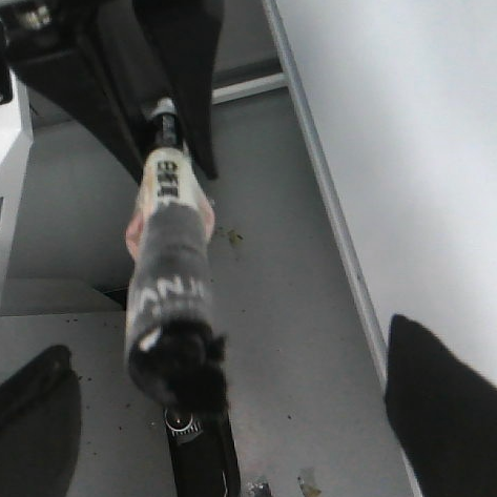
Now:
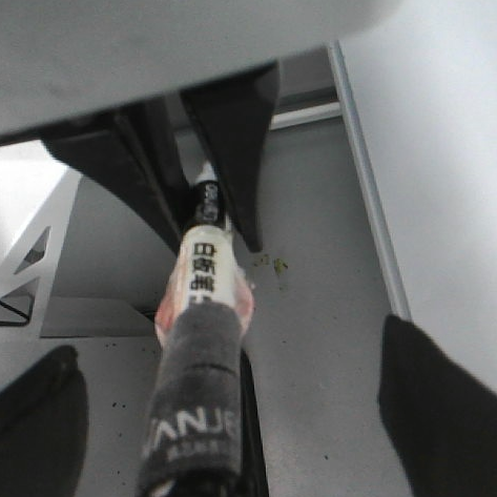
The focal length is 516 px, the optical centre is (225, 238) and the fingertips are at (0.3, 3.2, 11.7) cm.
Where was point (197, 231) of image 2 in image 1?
[158, 153]
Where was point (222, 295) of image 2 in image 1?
[186, 201]
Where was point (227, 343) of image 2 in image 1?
[195, 233]
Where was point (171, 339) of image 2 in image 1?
[145, 234]
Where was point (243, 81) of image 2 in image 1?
out of view
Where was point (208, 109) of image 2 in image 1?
[163, 27]
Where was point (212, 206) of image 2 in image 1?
[170, 133]
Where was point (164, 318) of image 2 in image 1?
[138, 230]
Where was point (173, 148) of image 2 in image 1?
[129, 82]
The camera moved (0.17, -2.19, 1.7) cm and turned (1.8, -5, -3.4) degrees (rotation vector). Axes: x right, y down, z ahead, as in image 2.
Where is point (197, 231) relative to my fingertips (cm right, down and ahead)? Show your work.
Match in image 1: (158, 153)
Lens distortion: small
With the camera's turn undone = (158, 153) rotated by (-1.8, 5, 3.4) degrees = (208, 168)
Parallax in y = 168 - 231 = -63 px
Pixels from centre = 168 - 238 = -70 px
Depth = (focal length * move down - pixels from centre * move ahead) / parallax = (516 * (-2.19) - (-70) * 1.7) / (-63) = (-1130.04 - (-119)) / (-63) = -1011.04 / (-63) = 16.0 cm
Right of the camera = (x - centre x) * depth / focal length = (197 - 225) * 16.0 / 516 = -0.9 cm
Down from the camera = (y - centre y) * depth / focal length = (231 - 238) * 16.0 / 516 = -0.2 cm
Offset = (right, down, depth) - fingertips = (-0.9, -0.2, 16.0) - (0.3, 3.2, 11.7) = (-1.2, -3.4, 4.3) cm
Would the fingertips close on that exact spot? no
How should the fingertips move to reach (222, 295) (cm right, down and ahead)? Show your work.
Match in image 1: (186, 201)
Lens distortion: small
With the camera's turn undone = (186, 201) rotated by (-1.8, 5, 3.4) degrees = (233, 216)
Parallax in y = 216 - 295 = -79 px
Pixels from centre = 216 - 238 = -22 px
Depth = (focal length * move down - pixels from centre * move ahead) / parallax = (516 * (-2.19) - (-22) * 1.7) / (-79) = (-1130.04 - (-37.4)) / (-79) = -1092.64 / (-79) = 13.8 cm
Right of the camera = (x - centre x) * depth / focal length = (222 - 225) * 13.8 / 516 = -0.1 cm
Down from the camera = (y - centre y) * depth / focal length = (295 - 238) * 13.8 / 516 = 1.5 cm
Offset = (right, down, depth) - fingertips = (-0.1, 1.5, 13.8) - (0.3, 3.2, 11.7) = (-0.4, -1.7, 2.1) cm
Would the fingertips close on that exact spot? no
